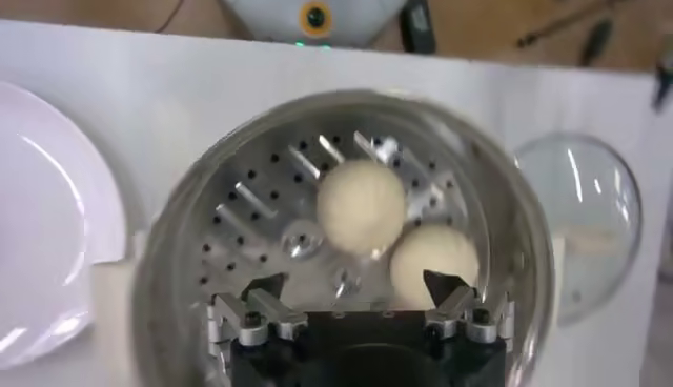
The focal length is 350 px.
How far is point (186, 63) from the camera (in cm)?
39.1
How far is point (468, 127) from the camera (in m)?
0.23
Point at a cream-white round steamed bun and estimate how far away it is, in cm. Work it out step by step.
Pixel: (361, 192)
Endpoints: (361, 160), (361, 253)
Apparent size = 253 - 160 = 93 px
Physical size ≈ 7.2 cm
Distance = focal length × physical size / apparent size = 350 × 7.2 / 93 = 27.1 cm
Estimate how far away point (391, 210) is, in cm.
25.9
